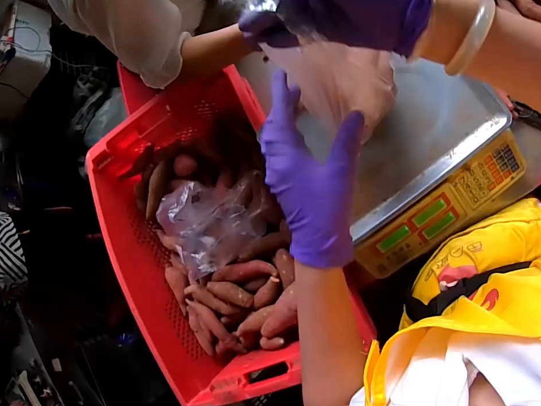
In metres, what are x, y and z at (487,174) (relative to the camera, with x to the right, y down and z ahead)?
(0.345, -0.044, 0.491)

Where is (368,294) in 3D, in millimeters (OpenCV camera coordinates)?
(194, 188, 684)

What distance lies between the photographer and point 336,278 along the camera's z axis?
0.346 metres

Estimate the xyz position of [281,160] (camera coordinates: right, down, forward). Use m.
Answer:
(0.010, -0.037, 0.306)

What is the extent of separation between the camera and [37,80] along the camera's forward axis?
4.615 feet

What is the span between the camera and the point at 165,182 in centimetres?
82.3

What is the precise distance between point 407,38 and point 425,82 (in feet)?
1.164

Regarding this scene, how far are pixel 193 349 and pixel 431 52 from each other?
78.1cm

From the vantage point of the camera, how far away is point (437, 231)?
0.534 metres

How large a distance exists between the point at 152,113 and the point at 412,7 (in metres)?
0.681

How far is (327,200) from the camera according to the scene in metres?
0.296

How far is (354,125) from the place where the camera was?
28.2 cm

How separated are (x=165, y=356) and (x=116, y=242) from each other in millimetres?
270

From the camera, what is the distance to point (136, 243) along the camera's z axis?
807 mm

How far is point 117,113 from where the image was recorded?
1.772 meters

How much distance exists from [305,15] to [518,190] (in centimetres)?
52.9

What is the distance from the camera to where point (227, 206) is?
72.8 cm

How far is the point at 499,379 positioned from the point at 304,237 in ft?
0.656
